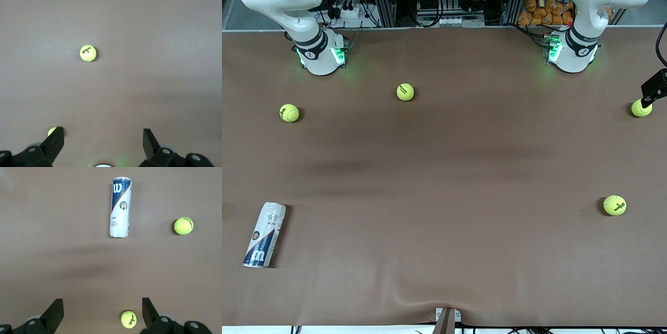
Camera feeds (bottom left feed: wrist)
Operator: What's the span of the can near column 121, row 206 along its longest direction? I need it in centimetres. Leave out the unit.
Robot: 21.5
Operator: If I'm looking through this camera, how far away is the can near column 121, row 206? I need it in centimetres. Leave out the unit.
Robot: 49.5
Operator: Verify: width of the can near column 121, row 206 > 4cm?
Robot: Yep.
